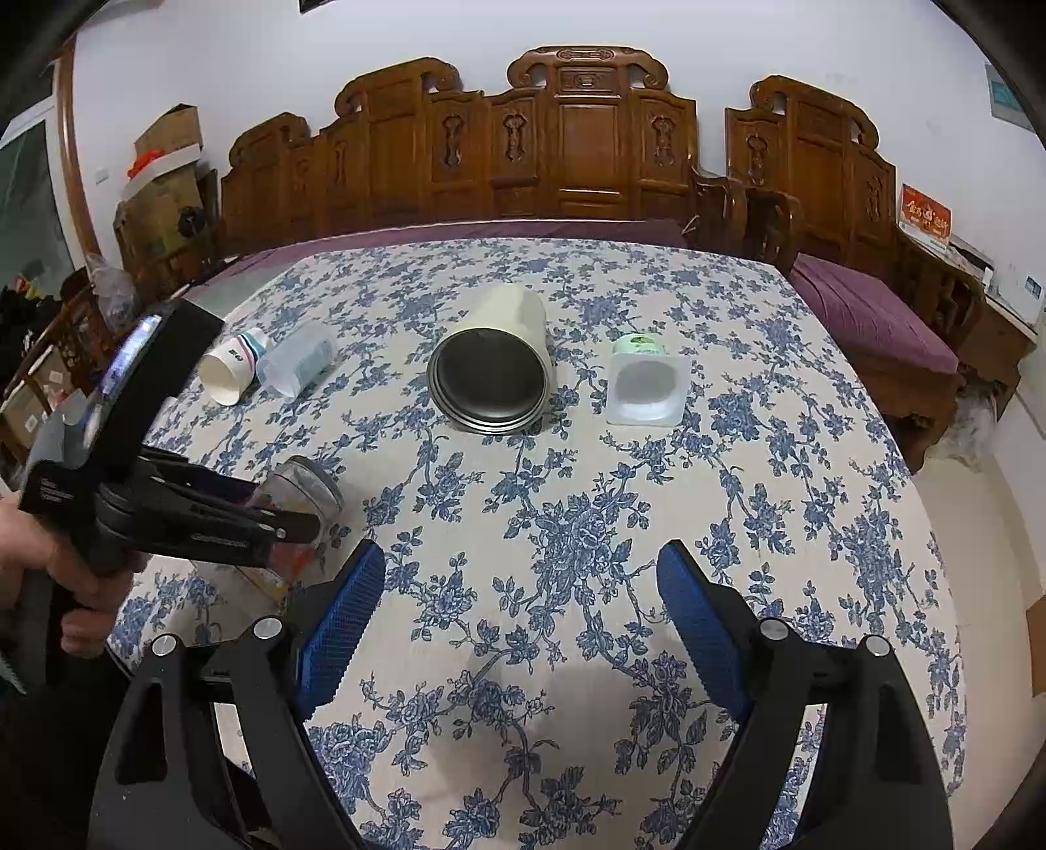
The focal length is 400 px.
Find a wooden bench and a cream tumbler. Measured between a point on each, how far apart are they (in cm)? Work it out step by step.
Wooden bench: at (588, 144), depth ≈ 103.3 cm
Cream tumbler: at (499, 366), depth ≈ 31.1 cm
Gap in the image plane ≈ 93.2 cm
Depth gap = 103.3 − 31.1 = 72.2 cm
Distance = √(gap in the image plane² + depth gap²) = √(93.2² + 72.2²) = 117.9 cm
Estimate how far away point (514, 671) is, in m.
0.19
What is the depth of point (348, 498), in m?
0.28
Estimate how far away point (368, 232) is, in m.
1.29
